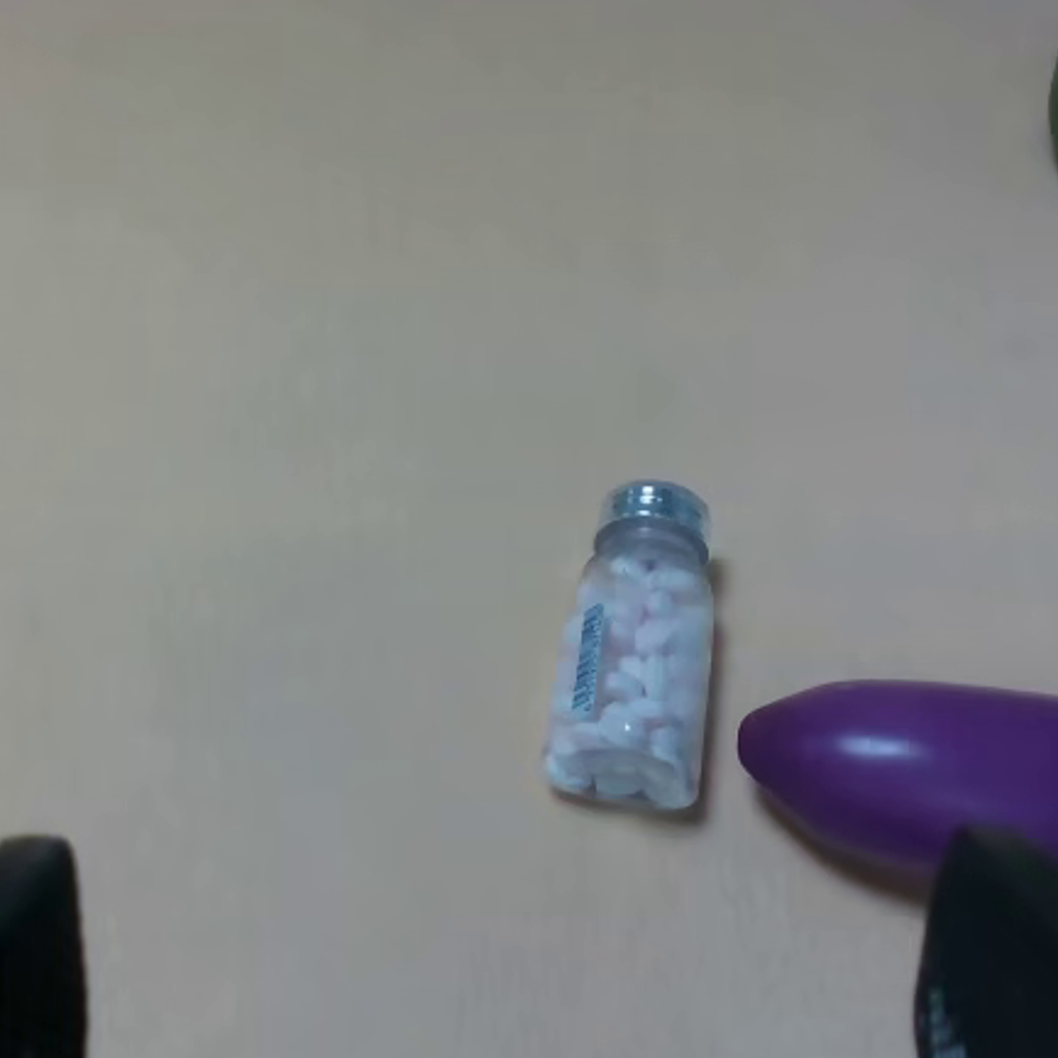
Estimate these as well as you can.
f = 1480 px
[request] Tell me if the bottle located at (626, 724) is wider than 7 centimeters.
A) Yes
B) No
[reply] B
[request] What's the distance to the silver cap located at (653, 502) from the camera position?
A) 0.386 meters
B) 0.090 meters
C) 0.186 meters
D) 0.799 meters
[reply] A
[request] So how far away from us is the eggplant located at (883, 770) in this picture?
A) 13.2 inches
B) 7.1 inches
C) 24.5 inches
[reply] A
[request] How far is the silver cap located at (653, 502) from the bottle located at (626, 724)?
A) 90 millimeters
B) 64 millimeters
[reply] B
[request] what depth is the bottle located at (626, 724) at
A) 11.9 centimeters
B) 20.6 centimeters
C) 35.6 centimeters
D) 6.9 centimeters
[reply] C
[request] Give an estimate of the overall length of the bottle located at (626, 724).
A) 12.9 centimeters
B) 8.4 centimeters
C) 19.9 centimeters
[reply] B
